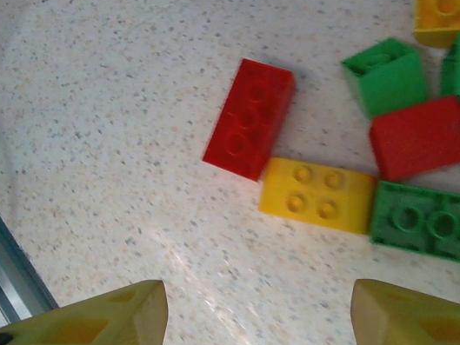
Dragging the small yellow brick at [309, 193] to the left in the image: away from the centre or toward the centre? toward the centre
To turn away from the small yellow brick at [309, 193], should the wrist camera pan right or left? left
